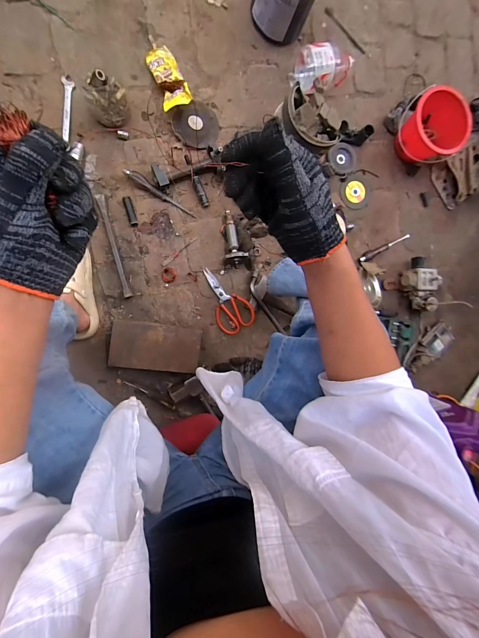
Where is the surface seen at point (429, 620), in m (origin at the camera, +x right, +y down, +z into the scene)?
(0.112, 0.179, 0.165)

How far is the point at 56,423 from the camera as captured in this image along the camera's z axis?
1.157 ft

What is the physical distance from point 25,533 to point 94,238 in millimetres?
652

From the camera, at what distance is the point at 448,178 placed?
0.87 meters

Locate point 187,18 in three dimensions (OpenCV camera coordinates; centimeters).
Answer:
(-13.2, -76.1, 70.6)

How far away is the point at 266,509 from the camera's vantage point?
0.884 feet

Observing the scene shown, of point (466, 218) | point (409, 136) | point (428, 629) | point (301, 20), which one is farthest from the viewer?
point (466, 218)

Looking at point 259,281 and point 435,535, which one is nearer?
point 435,535

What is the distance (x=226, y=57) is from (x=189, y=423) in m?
1.01

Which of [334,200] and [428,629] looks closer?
[428,629]

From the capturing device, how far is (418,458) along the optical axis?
26.1cm

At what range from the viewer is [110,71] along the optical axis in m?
0.68

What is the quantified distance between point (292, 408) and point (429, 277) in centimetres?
69.8

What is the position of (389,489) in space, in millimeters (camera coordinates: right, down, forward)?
(128, 147, 239)

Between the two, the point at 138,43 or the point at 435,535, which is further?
the point at 138,43

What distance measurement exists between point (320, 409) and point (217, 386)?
0.819ft

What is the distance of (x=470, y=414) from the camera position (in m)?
0.79

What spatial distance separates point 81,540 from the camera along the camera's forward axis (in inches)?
8.02

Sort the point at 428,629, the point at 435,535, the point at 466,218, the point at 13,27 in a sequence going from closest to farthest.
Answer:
the point at 428,629, the point at 435,535, the point at 13,27, the point at 466,218

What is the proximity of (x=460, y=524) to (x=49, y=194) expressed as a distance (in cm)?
40.6

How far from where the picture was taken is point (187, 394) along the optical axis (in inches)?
29.77

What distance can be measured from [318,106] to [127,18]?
1.685ft

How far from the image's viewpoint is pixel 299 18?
0.70m
